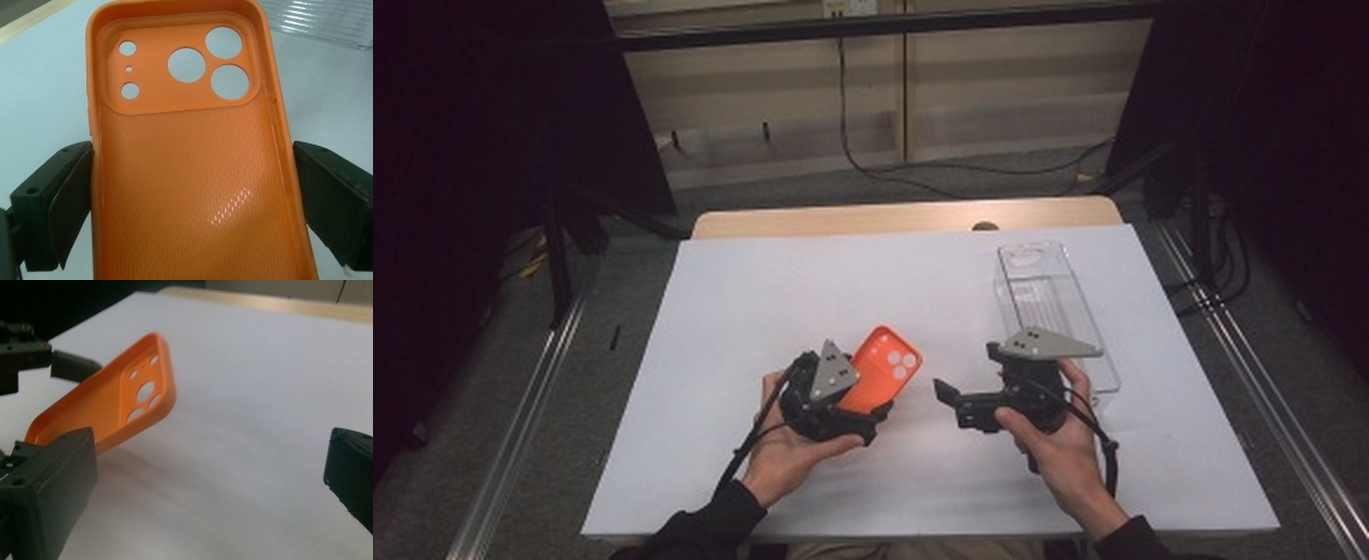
The distance between the lens and the case at 194,158 is nine centimetres.
Point 345,259 appears at a camera distance of seven centimetres.
The range from the camera to point 121,169 is nine centimetres.
Measured from the camera, point 12,96 is twenty-four centimetres away.
Judging by eye, point 157,107 is ten centimetres from the camera.
From the lens, point 168,236 is about nine centimetres away.
Point 346,48 has a depth from the camera of twenty-four centimetres.
